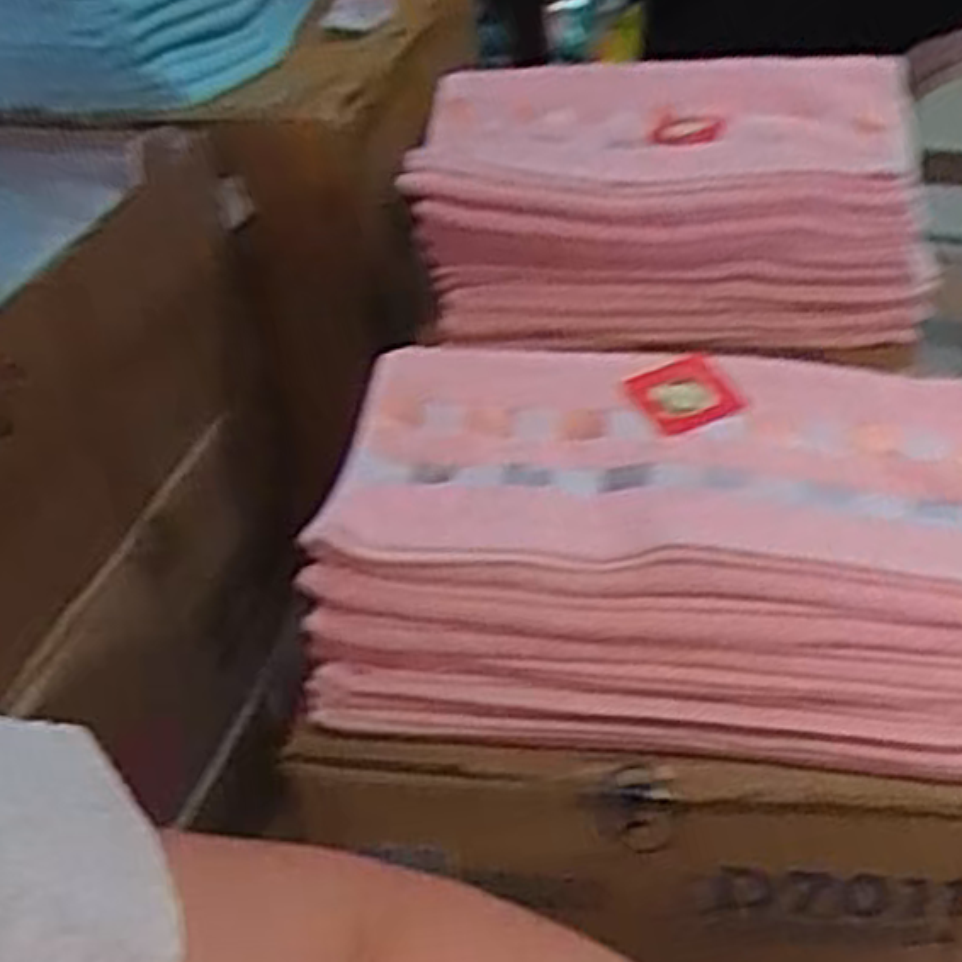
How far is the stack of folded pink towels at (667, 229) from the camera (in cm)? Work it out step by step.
Endpoints: (394, 182), (920, 182)
True span ≈ 38.2 cm
Span in pixels = 920 - 394 = 526 px
Focal length ≈ 1200 px
Depth = focal length × true span / span in pixels = 1200 × 38.2 / 526 = 87.1 cm
